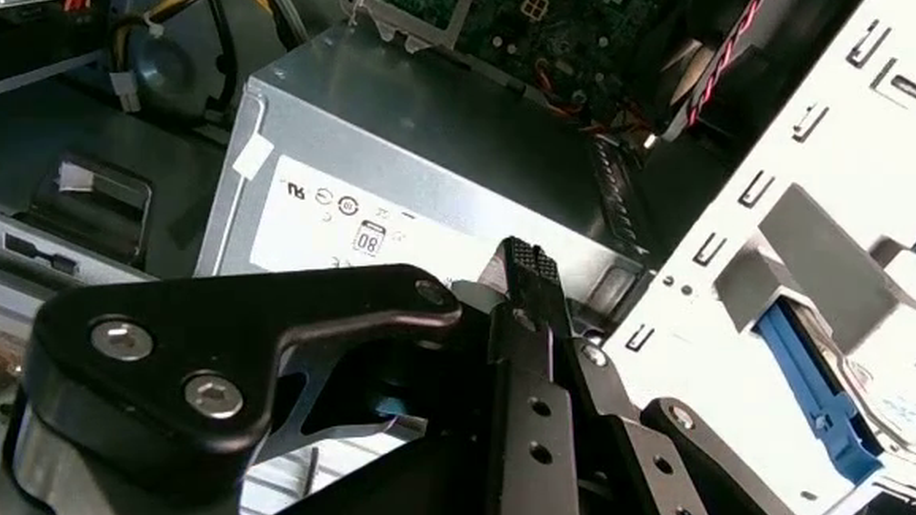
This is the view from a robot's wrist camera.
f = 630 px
Q: Width of the disk seen at x=810, y=390 greater than 1 cm? Return a boolean.
A: true
